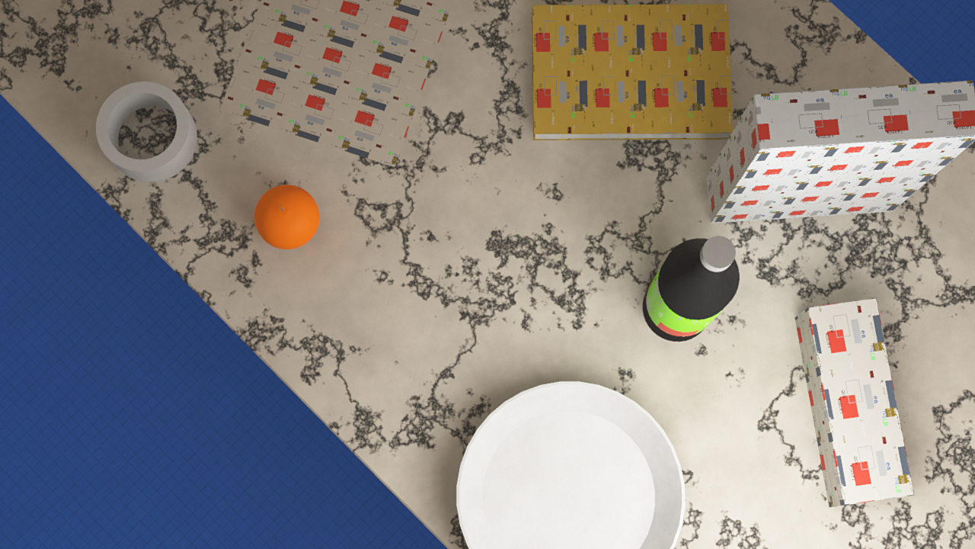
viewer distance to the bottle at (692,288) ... 4.7 ft
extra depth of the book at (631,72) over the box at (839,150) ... 0.9 ft
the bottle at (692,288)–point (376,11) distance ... 1.8 ft
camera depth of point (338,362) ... 5.3 ft
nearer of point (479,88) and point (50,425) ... point (479,88)
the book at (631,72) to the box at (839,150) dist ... 1.1 ft
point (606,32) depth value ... 5.5 ft
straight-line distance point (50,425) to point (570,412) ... 3.4 ft
